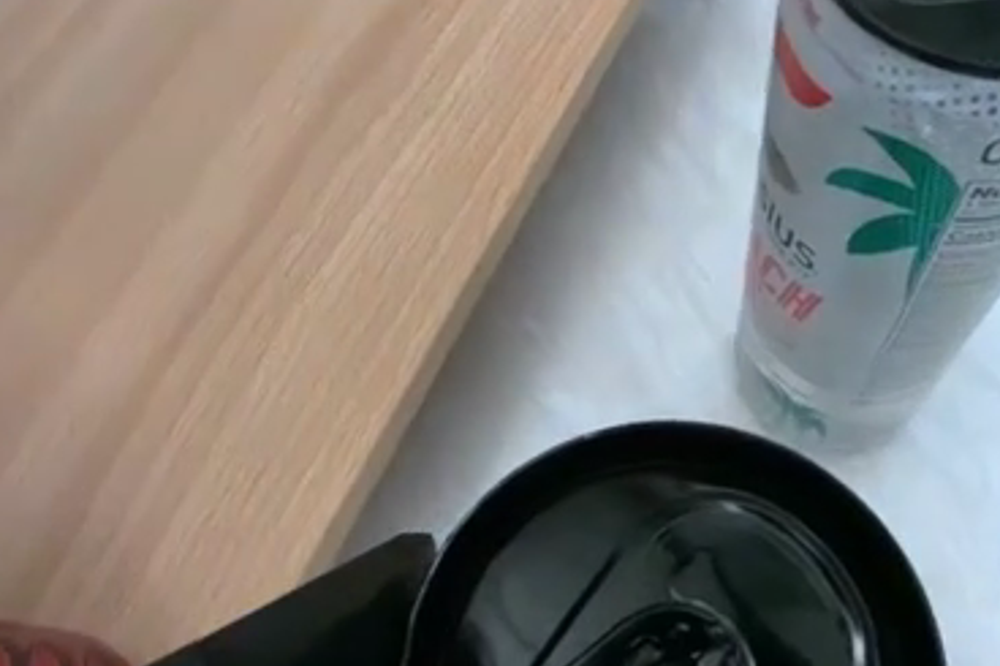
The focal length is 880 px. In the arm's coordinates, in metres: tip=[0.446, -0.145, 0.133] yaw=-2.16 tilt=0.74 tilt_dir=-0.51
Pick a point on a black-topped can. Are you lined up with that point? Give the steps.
Black-topped can: pixel (669, 653)
Spot straight below the gripper: (716, 568)
Error right in the image ≈ -0.006 m
Error up in the image ≈ -0.012 m
Image right, in the arm's axes = (cos(yaw), sin(yaw)) = (cos(-2.16), sin(-2.16)) = (-0.556, -0.831)
Image up, in the arm's axes = (-sin(yaw), cos(yaw)) = (0.831, -0.556)
Move = error right * image right + error up * image up = -0.006 * (-0.556, -0.831) + (-0.012) * (0.831, -0.556) = (-0.007, 0.012) m
Target = tip + move = (0.446, -0.145) + (-0.007, 0.012) = (0.439, -0.133) m
Length of the move = sqrt((-0.007)^2 + 0.012^2) = 0.014 m
Lined up (within 0.02 m)? 0.014 < 0.02, so yes
